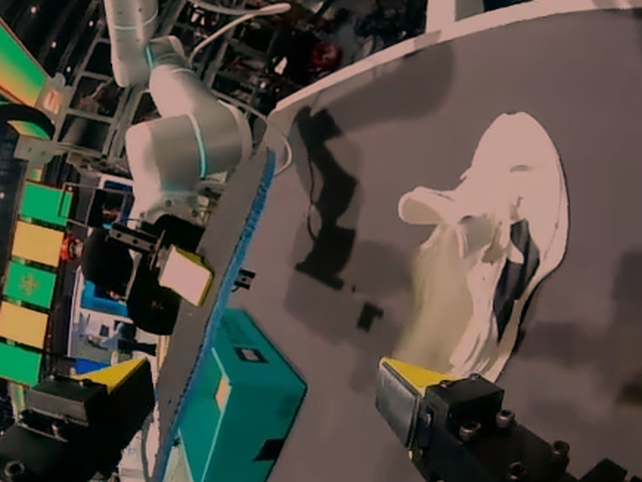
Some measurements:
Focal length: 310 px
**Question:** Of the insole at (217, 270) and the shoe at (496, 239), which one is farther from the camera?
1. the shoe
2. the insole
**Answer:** 1.

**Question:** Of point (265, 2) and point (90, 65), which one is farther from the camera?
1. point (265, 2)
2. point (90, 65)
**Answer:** 1.

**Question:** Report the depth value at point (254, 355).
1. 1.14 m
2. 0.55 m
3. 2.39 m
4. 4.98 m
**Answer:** 2.

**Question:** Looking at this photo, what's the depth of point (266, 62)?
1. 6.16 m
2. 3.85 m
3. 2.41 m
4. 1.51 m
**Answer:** 3.

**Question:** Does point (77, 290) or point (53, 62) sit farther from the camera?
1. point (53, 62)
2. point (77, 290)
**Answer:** 2.

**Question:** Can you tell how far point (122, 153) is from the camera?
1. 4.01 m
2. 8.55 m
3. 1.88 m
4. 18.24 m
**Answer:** 3.

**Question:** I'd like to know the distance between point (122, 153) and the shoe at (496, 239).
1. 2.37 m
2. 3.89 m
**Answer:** 1.

